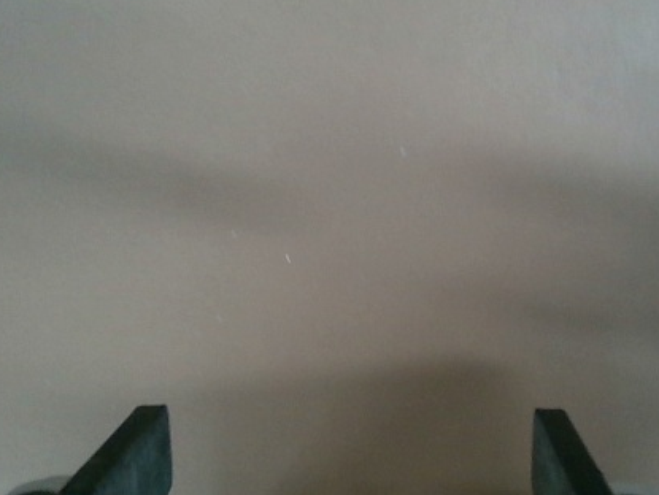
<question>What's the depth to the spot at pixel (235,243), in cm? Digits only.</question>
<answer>38.2</answer>
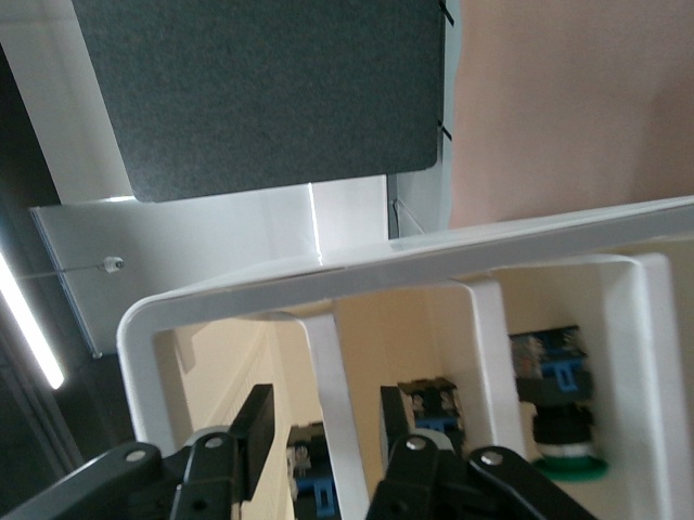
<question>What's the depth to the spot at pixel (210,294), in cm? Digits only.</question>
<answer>14.7</answer>
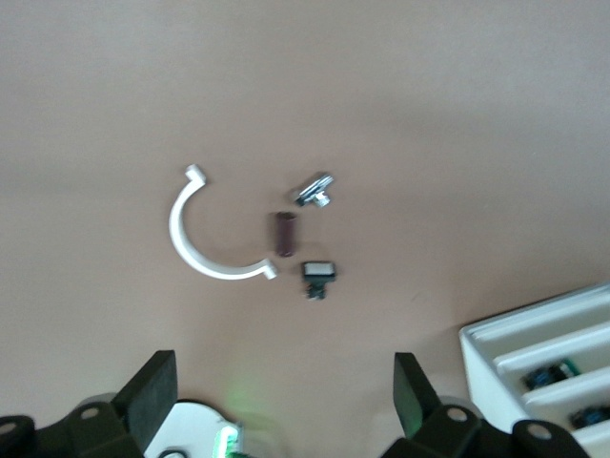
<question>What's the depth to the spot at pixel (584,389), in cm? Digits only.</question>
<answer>51.6</answer>
